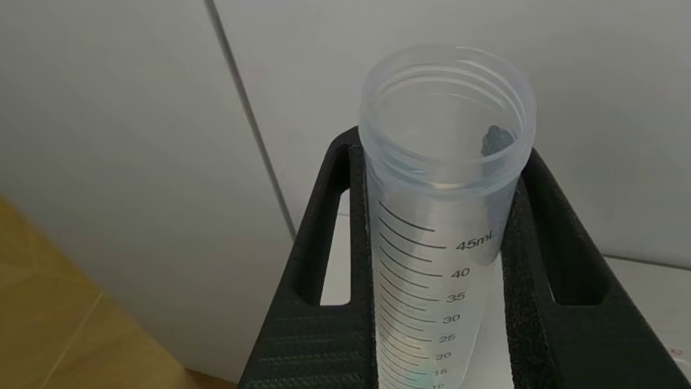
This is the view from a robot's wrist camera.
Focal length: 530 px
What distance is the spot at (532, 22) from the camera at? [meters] Around 0.263 m.
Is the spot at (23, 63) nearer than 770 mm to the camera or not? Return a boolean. True
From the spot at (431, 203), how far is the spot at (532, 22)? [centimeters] Around 20.3 cm.
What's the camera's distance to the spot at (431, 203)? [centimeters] Around 10.1 cm.
